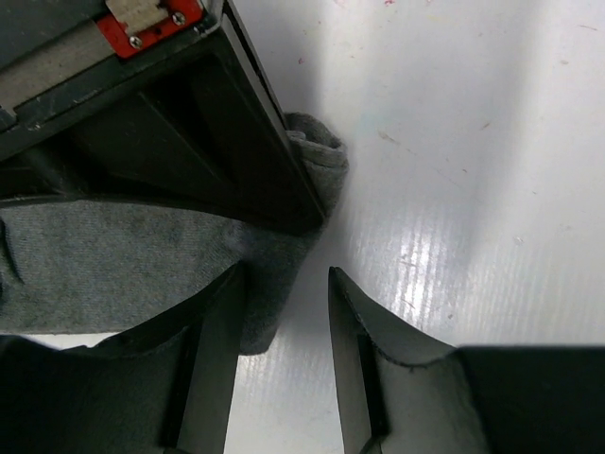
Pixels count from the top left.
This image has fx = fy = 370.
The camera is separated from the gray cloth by 17 centimetres.
